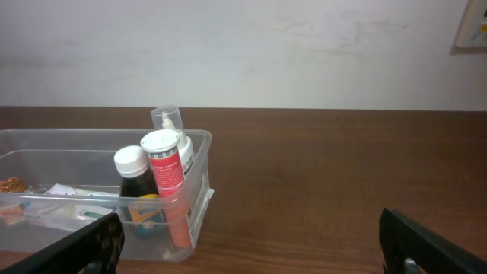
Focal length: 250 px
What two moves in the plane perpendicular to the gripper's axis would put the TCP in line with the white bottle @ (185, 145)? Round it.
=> left by 7 centimeters and down by 6 centimeters
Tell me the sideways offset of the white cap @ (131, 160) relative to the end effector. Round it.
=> left by 11 centimeters
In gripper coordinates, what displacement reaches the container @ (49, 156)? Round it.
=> left by 29 centimeters, down by 11 centimeters and forward by 25 centimeters
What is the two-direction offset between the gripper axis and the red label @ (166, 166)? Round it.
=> left by 7 centimeters and down by 5 centimeters
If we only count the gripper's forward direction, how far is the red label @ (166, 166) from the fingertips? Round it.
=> roughly 12 centimeters
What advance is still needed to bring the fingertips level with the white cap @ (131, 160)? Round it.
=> roughly 15 centimeters
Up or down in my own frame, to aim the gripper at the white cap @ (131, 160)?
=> down
